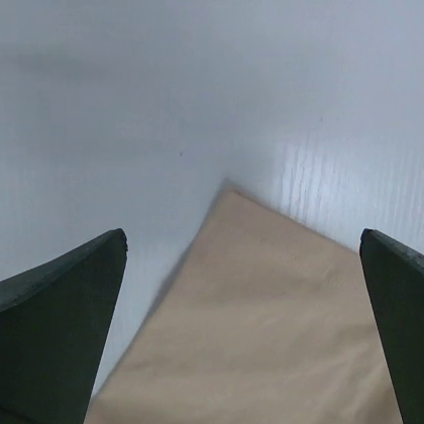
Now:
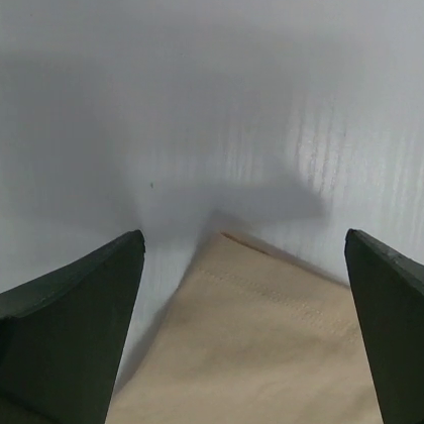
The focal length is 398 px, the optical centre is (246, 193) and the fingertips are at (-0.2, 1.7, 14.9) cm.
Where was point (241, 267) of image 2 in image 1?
[245, 217]
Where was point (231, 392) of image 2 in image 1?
[238, 319]
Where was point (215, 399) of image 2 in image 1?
[225, 324]
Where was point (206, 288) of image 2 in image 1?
[219, 234]
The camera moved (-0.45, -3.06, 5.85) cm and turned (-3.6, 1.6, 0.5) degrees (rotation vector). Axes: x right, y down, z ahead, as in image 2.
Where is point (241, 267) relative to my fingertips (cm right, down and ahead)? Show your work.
Match in image 1: (245, 217)
Lens distortion: small
Without the rotation = (245, 217) rotated by (3.6, -1.6, -0.5) degrees = (234, 192)
Parallax in y = 192 - 267 = -75 px
Pixels from centre = 192 - 193 = -1 px
Depth = (focal length × move down - pixels from centre × move ahead) / parallax = (398 × (-3.06) - (-1) × 5.85) / (-75) = (-1217.88 - (-5.85)) / (-75) = -1212.03 / (-75) = 16.2 cm
Right of the camera = (x - centre x) × depth / focal length = (241 - 246) × 16.2 / 398 = -0.2 cm
Down from the camera = (y - centre y) × depth / focal length = (267 - 193) × 16.2 / 398 = 3.0 cm
From the fingertips = (right, down, depth) - fingertips = (-0.2, 3.0, 16.2) - (-0.2, 1.7, 14.9) = (0.0, 1.3, 1.3) cm
Would the fingertips close on that exact spot? maybe
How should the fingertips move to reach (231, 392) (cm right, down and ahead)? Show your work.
Match in image 1: (238, 319)
Lens distortion: small
Without the rotation = (238, 319) rotated by (3.6, -1.6, -0.5) degrees = (228, 292)
Parallax in y = 292 - 392 = -100 px
Pixels from centre = 292 - 193 = 99 px
Depth = (focal length × move down - pixels from centre × move ahead) / parallax = (398 × (-3.06) - 99 × 5.85) / (-100) = (-1217.88 - 579.15) / (-100) = -1797.03 / (-100) = 18.0 cm
Right of the camera = (x - centre x) × depth / focal length = (231 - 246) × 18.0 / 398 = -0.7 cm
Down from the camera = (y - centre y) × depth / focal length = (392 - 193) × 18.0 / 398 = 9.0 cm
From the fingertips = (right, down, depth) - fingertips = (-0.7, 9.0, 18.0) - (-0.2, 1.7, 14.9) = (-0.5, 7.3, 3.1) cm
Would the fingertips close on that exact spot? no
